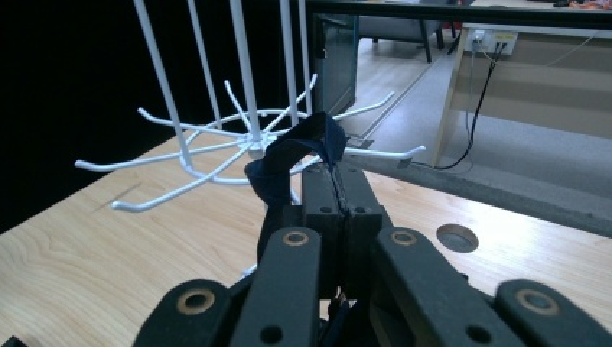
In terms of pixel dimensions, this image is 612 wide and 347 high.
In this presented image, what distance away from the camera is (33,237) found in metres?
0.430

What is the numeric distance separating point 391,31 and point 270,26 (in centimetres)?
171.7

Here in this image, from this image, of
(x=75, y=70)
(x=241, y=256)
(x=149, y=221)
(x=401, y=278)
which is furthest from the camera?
(x=75, y=70)

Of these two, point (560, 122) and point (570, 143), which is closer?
point (560, 122)

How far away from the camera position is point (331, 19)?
5.234 ft

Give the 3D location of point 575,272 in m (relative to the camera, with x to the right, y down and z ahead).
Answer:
(0.303, 0.111, 0.350)

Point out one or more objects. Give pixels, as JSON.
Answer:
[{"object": "bow tie strap", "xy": [299, 153]}]

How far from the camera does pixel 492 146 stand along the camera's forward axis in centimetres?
176.7

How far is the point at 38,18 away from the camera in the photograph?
27.55 inches

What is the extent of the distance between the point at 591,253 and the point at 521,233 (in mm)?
71

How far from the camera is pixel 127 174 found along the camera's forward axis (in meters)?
0.543

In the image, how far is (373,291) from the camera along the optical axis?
7.9cm

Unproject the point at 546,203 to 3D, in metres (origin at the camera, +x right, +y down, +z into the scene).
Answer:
(1.070, 0.133, 1.382)

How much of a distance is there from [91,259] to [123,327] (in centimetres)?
12.2

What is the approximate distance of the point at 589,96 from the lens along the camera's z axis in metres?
1.143

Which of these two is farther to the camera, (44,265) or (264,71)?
(264,71)

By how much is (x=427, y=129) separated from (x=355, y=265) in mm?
2033

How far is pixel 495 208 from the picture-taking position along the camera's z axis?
17.24 inches
